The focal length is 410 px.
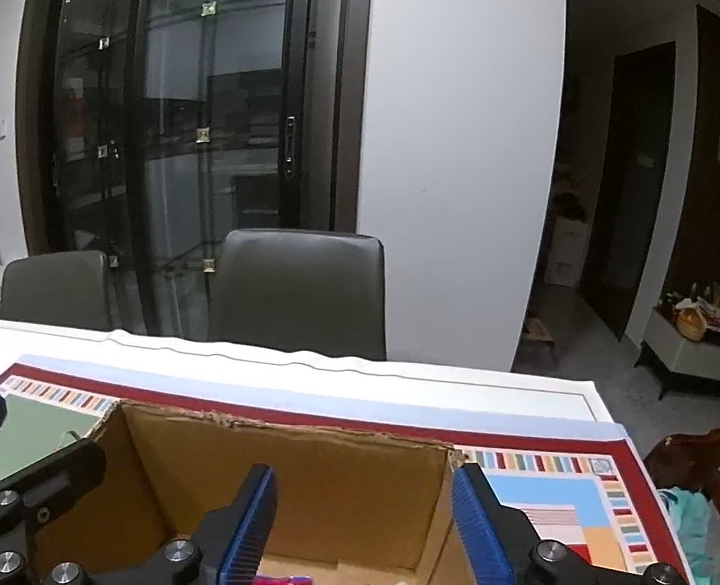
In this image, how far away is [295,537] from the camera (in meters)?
0.266

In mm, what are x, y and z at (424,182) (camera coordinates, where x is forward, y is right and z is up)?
(1208, 194, 339)

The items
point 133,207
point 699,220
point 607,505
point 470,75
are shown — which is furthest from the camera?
point 699,220

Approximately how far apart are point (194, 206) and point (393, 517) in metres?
1.461

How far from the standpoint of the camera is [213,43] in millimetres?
1205

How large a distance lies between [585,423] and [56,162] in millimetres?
2163

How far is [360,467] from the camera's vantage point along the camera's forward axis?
23.3cm

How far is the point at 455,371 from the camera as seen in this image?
0.578 m

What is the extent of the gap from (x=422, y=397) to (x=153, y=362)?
40.1cm

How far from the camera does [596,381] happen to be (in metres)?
1.868

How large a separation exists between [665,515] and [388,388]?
1.282 ft

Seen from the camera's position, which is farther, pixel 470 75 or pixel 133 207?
pixel 133 207

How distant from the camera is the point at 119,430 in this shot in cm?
23.4

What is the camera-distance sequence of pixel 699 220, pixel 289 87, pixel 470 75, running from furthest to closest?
1. pixel 699 220
2. pixel 289 87
3. pixel 470 75

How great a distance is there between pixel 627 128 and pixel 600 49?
0.814m

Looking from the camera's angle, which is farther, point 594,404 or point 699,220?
point 699,220

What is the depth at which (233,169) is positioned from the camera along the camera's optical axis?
1.381m

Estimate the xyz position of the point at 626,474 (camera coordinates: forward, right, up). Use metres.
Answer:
(0.375, 0.321, -0.202)

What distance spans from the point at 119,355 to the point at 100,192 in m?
1.319

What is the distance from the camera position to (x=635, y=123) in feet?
7.576

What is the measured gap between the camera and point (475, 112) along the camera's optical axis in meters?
1.107

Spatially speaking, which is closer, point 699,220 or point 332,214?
point 332,214

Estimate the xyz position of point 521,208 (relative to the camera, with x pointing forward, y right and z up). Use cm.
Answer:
(119.4, 49.8, 27.7)
